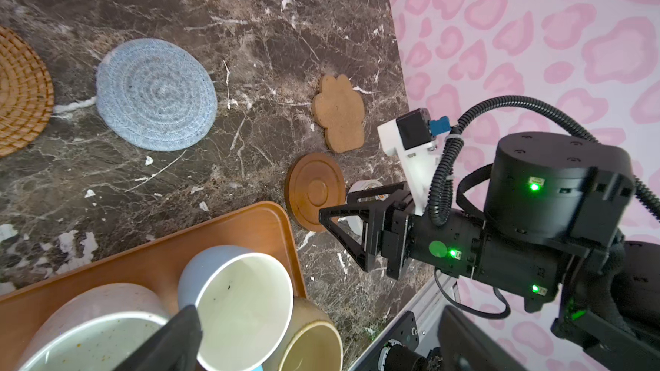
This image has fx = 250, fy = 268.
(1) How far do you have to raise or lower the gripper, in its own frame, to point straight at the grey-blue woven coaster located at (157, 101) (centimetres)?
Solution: You'd move 3.9 cm up.
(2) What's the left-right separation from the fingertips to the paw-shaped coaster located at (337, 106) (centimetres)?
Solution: 3.9 cm right, more or less.
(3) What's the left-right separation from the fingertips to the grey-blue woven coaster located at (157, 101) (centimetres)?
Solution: 15.8 cm left, more or less.
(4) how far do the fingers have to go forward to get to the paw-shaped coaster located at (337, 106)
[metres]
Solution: 0.355 m from the fingertips.
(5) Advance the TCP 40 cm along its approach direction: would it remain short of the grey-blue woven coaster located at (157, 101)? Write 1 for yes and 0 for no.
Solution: 0
